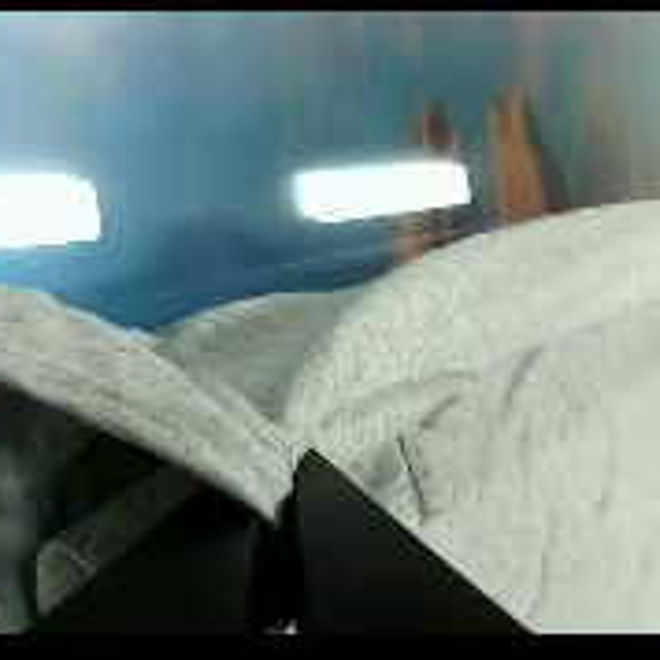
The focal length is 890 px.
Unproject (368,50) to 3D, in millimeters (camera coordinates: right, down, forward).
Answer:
(15, -105, 336)

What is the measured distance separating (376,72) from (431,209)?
0.192 ft

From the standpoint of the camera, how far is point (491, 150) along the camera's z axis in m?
0.399

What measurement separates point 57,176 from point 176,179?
0.040 m

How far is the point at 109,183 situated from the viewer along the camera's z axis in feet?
0.800

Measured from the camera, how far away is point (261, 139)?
290 millimetres

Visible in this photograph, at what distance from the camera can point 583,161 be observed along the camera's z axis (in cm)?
46.9

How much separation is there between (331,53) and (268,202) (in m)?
0.067

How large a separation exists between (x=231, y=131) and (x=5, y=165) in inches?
3.17

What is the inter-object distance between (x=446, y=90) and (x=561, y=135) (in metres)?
0.101

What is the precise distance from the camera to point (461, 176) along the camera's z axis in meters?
0.379

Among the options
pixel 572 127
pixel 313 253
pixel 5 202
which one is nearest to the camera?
pixel 5 202

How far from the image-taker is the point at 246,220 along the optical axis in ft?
0.926

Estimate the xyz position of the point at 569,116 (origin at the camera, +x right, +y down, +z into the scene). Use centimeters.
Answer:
(12.0, -10.8, 45.9)

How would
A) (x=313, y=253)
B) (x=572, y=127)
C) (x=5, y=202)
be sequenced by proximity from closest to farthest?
(x=5, y=202)
(x=313, y=253)
(x=572, y=127)

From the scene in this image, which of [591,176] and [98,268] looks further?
[591,176]

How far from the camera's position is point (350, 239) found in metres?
0.321

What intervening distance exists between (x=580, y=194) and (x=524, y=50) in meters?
0.081

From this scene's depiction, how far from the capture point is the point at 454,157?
376mm

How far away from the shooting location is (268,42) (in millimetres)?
295

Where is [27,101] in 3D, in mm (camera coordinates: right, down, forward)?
(-78, -59, 227)

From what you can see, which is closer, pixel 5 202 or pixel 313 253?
pixel 5 202

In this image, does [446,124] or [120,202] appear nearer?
[120,202]
